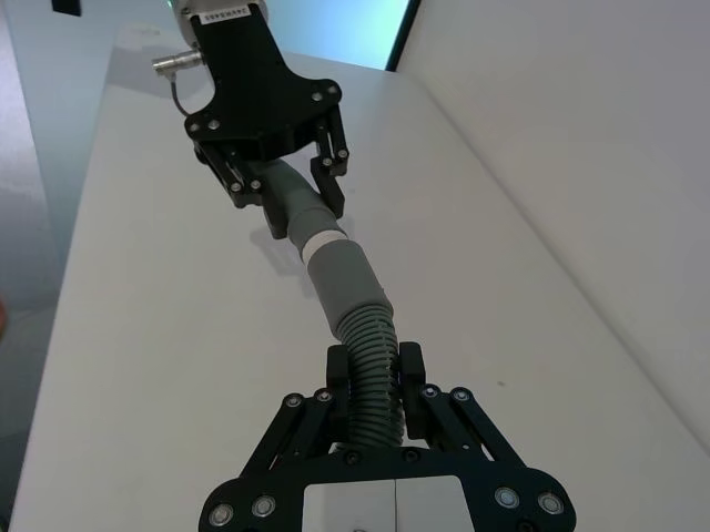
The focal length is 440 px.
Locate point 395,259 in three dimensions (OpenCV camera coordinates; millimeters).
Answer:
(36, -6, 417)

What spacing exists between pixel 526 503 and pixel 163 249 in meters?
0.31

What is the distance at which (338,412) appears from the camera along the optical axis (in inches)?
5.57

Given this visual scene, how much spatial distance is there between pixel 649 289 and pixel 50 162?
3.619 feet

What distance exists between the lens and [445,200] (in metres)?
0.51

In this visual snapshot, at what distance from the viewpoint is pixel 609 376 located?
15.38 inches

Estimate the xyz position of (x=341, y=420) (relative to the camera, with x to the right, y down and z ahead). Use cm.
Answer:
(-0.5, 5.0, 14.1)

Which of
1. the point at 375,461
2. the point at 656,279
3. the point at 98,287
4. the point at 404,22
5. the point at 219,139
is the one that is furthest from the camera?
the point at 404,22

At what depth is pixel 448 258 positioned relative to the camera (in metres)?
0.44

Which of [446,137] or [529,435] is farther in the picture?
[446,137]

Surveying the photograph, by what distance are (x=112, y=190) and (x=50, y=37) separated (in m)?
0.59

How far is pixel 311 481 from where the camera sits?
0.10 metres

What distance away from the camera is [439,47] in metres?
0.70

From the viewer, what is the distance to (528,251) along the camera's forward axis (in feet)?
1.61

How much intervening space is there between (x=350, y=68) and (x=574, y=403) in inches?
23.11

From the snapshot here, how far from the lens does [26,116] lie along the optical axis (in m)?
0.84

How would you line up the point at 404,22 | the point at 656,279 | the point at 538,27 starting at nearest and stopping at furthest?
the point at 656,279
the point at 538,27
the point at 404,22

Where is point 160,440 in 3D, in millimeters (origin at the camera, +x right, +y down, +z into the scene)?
(-110, 98, 242)

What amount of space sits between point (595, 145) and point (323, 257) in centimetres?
38.8

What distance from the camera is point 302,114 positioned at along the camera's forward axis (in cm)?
21.8

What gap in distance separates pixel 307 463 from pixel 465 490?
0.127 feet

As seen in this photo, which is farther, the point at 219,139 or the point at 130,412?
the point at 130,412

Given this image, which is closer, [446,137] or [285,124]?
[285,124]
